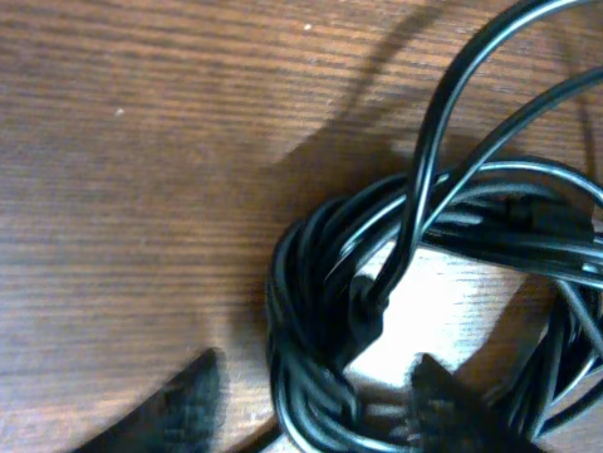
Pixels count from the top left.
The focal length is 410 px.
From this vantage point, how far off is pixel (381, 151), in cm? 10.0 centimeters
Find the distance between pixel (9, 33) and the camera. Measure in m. 0.078 meters
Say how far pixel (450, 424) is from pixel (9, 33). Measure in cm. 10.8 centimeters
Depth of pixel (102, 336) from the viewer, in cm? 9.6 centimeters
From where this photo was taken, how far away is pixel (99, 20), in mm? 81 millimeters
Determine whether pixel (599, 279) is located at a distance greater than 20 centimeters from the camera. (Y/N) N
